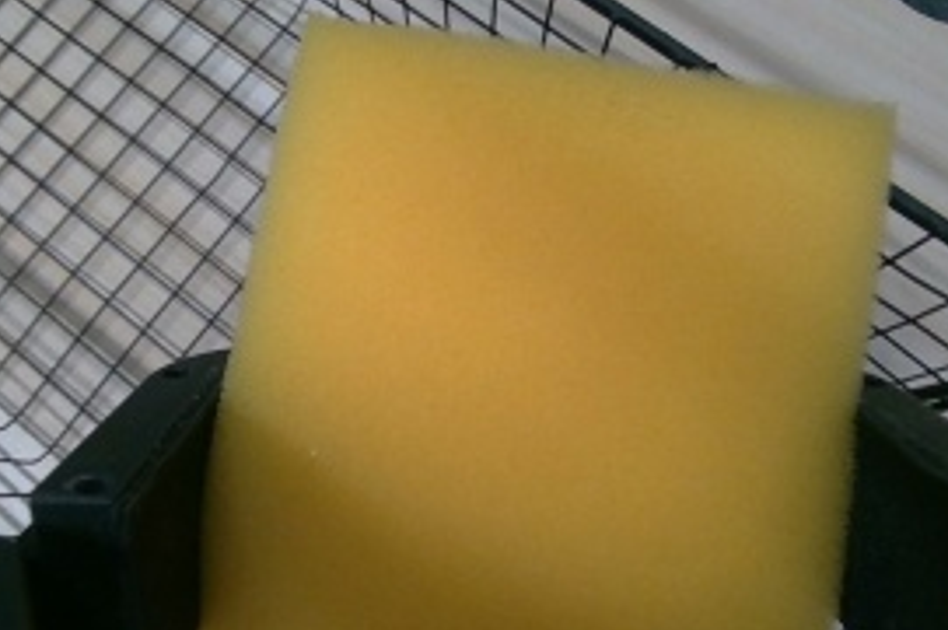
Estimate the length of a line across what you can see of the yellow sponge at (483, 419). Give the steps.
True size ~ 6.7 cm
Edge pixels: (224, 385), (848, 469)
Apparent size = sqrt((848 - 224)**2 + (469 - 385)**2) = 630 px
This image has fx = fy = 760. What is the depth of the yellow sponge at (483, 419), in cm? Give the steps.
Depth = focal length * true size / apparent size = 760 * 6.7 / 630 = 8.1 cm
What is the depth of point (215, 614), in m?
0.08
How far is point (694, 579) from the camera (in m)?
0.08
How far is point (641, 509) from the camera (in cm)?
7.8
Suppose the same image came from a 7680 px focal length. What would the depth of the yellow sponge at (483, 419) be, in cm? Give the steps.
Depth = focal length * true size / apparent size = 7680 * 6.7 / 630 = 81.7 cm
